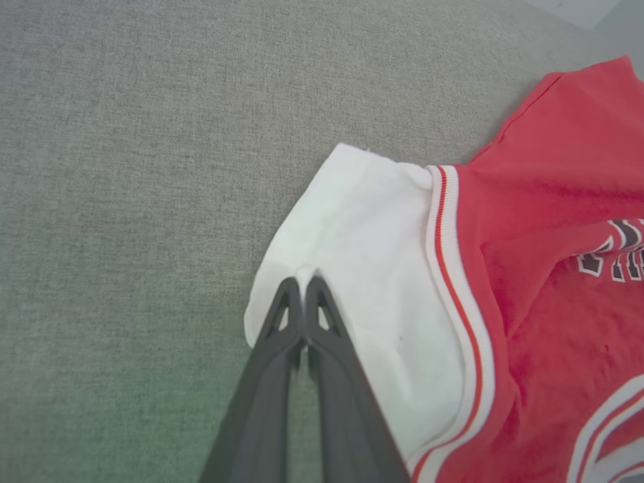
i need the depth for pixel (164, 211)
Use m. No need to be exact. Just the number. 0.13
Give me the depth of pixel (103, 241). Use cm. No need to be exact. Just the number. 12
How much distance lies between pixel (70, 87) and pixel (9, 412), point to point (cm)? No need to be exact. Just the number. 13
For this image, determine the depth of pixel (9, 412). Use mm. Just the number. 102
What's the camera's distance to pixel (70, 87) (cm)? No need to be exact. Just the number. 14
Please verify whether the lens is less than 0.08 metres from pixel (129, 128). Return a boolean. False
